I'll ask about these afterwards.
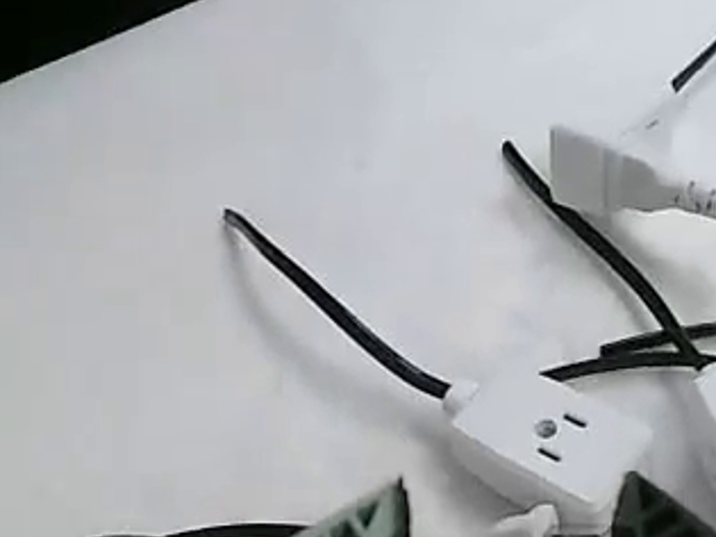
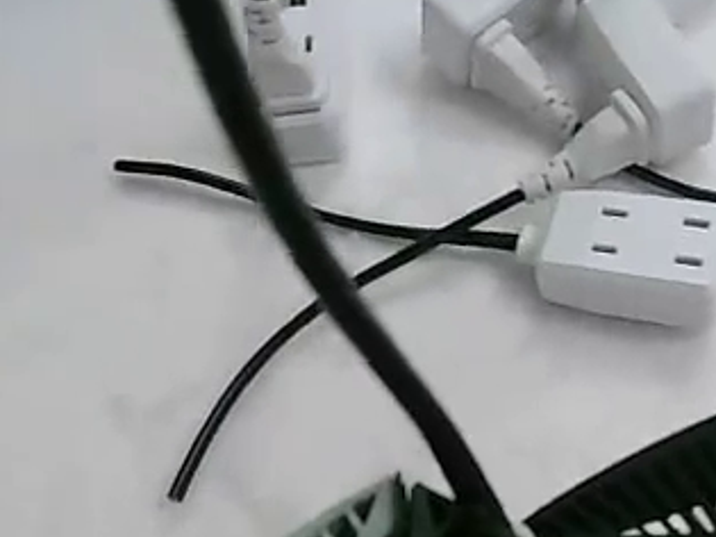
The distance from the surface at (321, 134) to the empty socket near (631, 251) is 91 millimetres.
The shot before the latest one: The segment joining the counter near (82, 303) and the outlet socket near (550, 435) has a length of 144 millimetres.
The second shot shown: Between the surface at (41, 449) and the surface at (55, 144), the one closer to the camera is the surface at (41, 449).
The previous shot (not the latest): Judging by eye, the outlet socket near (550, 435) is 245 millimetres from the camera.
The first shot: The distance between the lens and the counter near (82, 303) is 309 millimetres.
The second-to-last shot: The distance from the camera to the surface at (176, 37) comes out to 373 millimetres.
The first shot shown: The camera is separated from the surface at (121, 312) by 304 millimetres.
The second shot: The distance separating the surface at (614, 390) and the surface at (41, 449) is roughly 139 millimetres.
